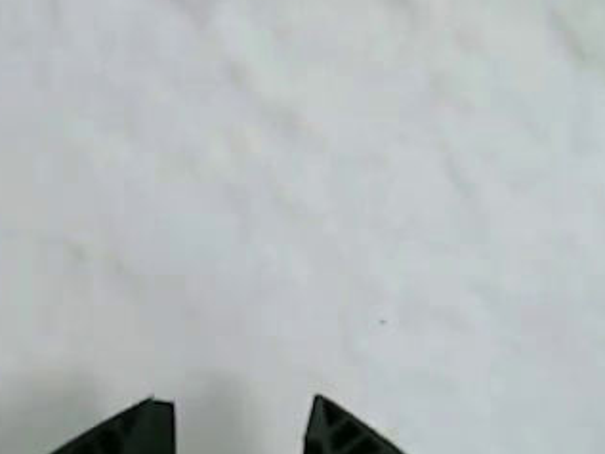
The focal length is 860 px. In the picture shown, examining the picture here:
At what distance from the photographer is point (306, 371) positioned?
0.463ft

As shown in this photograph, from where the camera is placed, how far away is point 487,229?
0.483ft

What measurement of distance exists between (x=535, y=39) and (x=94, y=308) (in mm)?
88

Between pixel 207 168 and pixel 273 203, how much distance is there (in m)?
0.013

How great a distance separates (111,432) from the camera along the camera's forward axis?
117mm

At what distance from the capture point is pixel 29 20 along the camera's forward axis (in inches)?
6.03

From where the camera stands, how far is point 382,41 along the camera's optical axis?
0.154 m

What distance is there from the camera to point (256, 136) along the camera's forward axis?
5.89 inches

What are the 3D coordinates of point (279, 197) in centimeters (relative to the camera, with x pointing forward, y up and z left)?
(14.7, 0.5, 0.4)

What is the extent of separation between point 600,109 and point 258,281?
2.51 inches

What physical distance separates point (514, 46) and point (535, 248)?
0.035 metres

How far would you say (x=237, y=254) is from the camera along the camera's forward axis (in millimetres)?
145

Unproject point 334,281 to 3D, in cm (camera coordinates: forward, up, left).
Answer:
(14.4, -0.9, -0.5)

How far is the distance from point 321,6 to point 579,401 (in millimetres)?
79

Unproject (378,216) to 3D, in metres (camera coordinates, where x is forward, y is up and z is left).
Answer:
(0.147, 0.002, -0.013)

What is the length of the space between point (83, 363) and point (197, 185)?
0.036 meters

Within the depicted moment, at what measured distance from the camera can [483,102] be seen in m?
0.152

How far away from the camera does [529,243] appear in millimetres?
147
